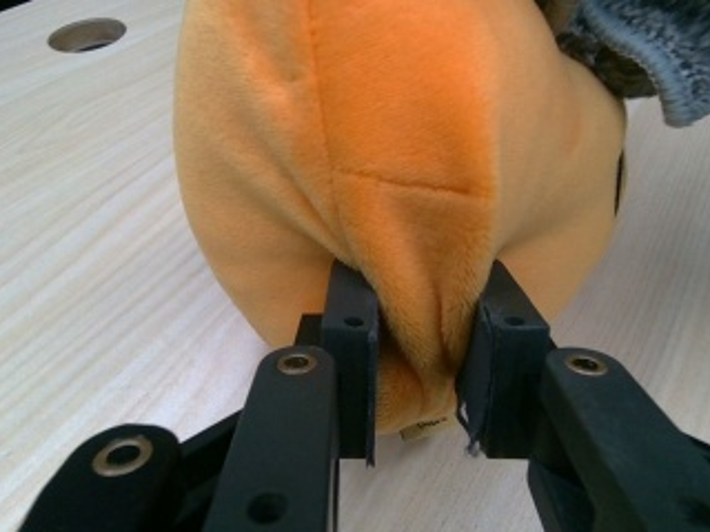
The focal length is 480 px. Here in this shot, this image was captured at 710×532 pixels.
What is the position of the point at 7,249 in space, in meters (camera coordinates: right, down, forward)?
(-0.145, -0.007, 0.205)

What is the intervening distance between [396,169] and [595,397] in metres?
0.04

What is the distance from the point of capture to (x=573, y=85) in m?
0.11

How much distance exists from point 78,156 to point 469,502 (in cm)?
23.6

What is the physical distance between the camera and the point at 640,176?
0.730 feet

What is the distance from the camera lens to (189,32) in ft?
0.26

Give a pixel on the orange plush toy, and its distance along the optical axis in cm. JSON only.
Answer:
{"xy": [402, 167], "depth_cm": 7.5}

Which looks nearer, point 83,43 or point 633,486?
point 633,486

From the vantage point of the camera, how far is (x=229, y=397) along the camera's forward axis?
0.521ft

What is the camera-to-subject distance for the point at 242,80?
7.6 centimetres

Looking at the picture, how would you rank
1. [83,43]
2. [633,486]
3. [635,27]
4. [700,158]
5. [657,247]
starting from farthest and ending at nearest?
[83,43], [700,158], [657,247], [635,27], [633,486]

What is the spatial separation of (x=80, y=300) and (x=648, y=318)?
0.700ft

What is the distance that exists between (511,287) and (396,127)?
0.116ft

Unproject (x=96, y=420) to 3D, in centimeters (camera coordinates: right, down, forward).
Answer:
(-8.2, 4.9, 15.6)

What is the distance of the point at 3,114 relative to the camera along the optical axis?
0.27 m

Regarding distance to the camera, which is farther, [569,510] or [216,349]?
[216,349]

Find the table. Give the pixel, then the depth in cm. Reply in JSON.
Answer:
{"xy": [36, 278], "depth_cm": 19.4}

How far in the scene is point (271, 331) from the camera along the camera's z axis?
0.12 metres

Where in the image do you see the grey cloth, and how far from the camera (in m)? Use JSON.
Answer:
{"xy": [680, 49], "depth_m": 0.107}

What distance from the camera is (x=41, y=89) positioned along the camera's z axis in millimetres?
286
